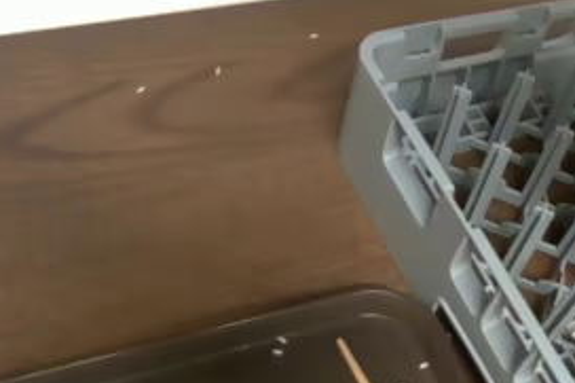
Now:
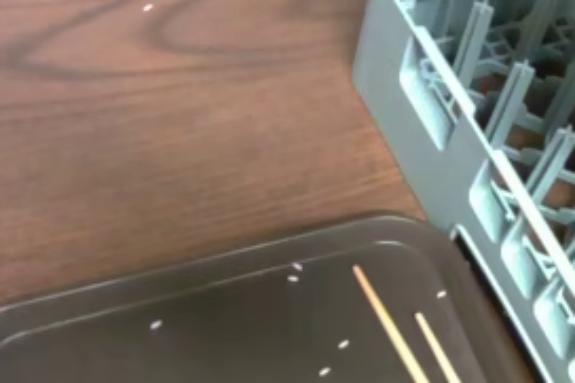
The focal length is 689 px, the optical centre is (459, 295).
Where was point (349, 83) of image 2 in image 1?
[335, 160]
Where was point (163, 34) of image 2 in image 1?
[155, 116]
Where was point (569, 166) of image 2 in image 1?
[547, 238]
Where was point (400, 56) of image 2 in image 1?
[383, 136]
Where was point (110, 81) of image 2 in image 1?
[103, 161]
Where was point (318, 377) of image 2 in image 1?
out of view
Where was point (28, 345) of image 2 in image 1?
out of view
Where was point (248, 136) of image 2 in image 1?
[236, 212]
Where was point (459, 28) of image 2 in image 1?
[440, 108]
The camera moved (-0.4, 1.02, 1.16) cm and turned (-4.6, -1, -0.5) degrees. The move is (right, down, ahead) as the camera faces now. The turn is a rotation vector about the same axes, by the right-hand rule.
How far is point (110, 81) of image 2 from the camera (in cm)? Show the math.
In image 1: (103, 161)
Lens distortion: small
Without the rotation = (103, 161) rotated by (4.6, 1, 0.5) degrees = (113, 101)
Parallax in y = 101 - 81 = 20 px
Pixels from centre = 101 - 295 = -194 px
Depth = (focal length * move down - pixels from centre * move ahead) / parallax = (689 * 1.02 - (-194) * 1.16) / 20 = (702.78 - (-225.04)) / 20 = 927.82 / 20 = 46.4 cm
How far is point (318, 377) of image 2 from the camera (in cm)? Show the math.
In image 1: out of view, so can't triangulate
Estimated depth: about 40.0 cm
